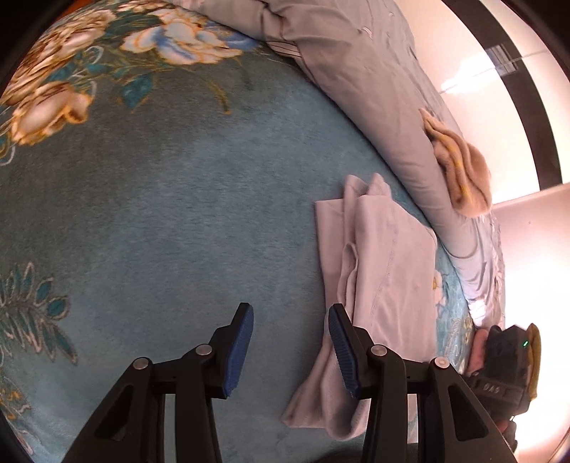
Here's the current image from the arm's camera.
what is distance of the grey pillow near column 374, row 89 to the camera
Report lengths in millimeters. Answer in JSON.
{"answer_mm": 210}
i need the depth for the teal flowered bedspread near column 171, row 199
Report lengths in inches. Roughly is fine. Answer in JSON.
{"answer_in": 5}
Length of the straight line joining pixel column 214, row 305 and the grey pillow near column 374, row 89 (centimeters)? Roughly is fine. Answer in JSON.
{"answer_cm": 30}
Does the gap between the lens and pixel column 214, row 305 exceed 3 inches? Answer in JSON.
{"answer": true}
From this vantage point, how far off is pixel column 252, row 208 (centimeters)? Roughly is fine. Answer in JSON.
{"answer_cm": 16}
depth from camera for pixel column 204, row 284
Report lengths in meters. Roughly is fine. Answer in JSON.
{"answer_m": 0.13}
